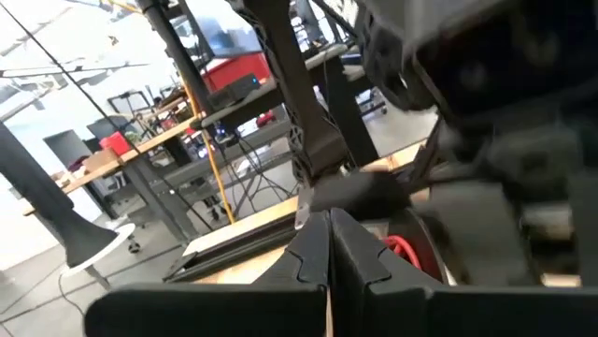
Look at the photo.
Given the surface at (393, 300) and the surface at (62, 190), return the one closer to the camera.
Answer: The surface at (393, 300).
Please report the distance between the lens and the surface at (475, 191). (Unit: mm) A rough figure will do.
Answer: 94 millimeters.
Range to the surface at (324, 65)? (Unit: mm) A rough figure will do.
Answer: 818 millimeters.
